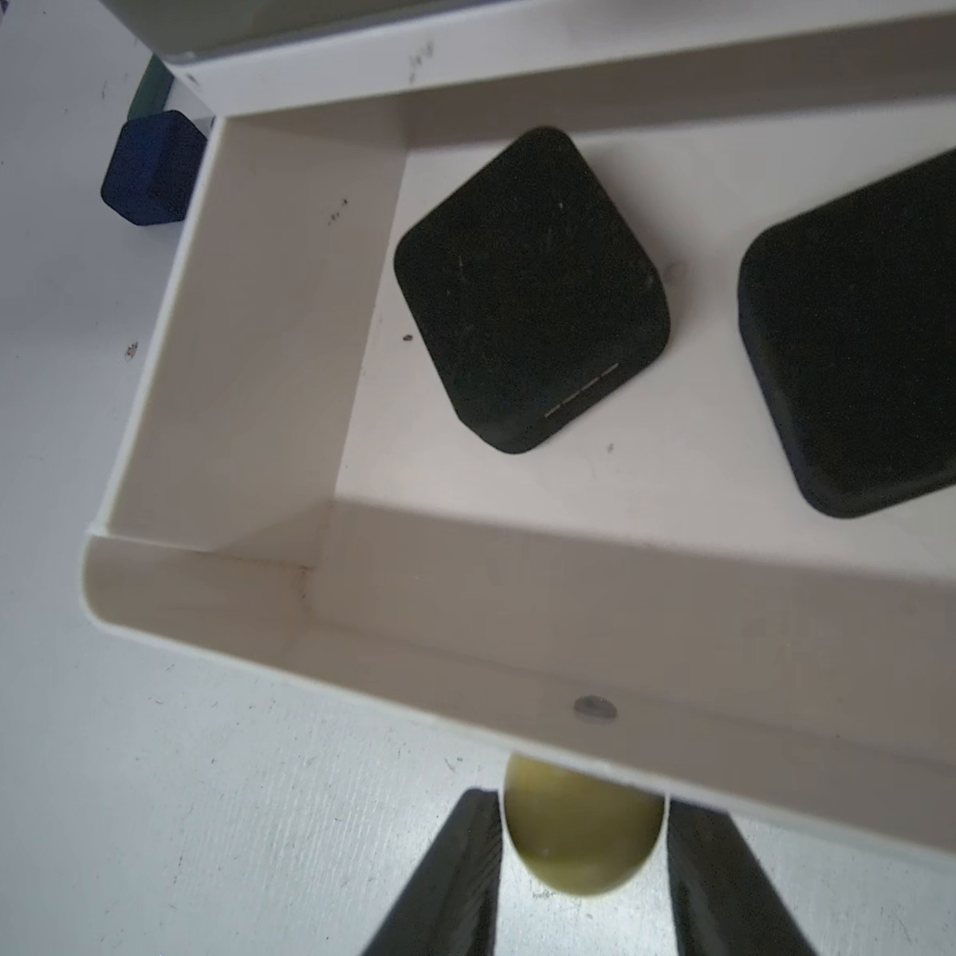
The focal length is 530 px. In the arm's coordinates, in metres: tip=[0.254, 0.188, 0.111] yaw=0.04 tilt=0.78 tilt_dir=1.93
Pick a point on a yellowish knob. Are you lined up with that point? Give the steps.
Yellowish knob: pixel (579, 852)
Going straight down, the gripper lands at: (579, 809)
Gap right in the picture ≈ 0.003 m
Gap up in the picture ≈ -0.002 m
Picture right, in the arm's axes = (cos(yaw), sin(yaw)) = (cos(0.04), sin(0.04)) = (0.999, 0.040)
Picture up, in the arm's axes = (-sin(yaw), cos(yaw)) = (-0.040, 0.999)
Move = gap right · picture right + gap up · picture up = 0.003 · (0.999, 0.040) + (-0.002) · (-0.040, 0.999) = (0.003, -0.002) m
Goal = tip + move = (0.254, 0.188) + (0.003, -0.002) = (0.257, 0.186) m
Distance to move = √(0.003² + (-0.002)²) = 0.004 m
Lined up (within 0.02 m)? 0.004 < 0.02, so yes
